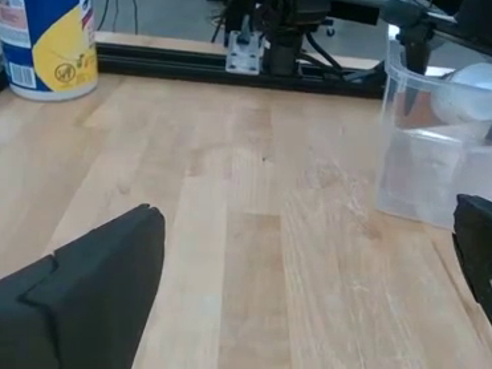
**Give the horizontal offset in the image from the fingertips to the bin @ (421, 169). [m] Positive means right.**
0.131

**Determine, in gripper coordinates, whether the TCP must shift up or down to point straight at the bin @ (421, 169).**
down

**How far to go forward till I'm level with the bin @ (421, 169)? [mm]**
263

